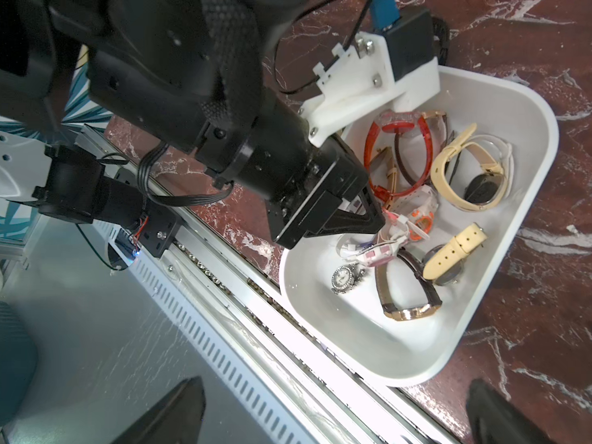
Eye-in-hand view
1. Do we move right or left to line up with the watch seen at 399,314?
right
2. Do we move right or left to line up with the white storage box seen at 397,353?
right
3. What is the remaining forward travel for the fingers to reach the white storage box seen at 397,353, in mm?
126 mm
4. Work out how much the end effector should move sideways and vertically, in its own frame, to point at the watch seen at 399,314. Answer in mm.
right by 61 mm, down by 77 mm
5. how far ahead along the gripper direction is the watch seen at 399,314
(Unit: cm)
12.6 cm
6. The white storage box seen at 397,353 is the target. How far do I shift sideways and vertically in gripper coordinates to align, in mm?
right by 63 mm, down by 122 mm
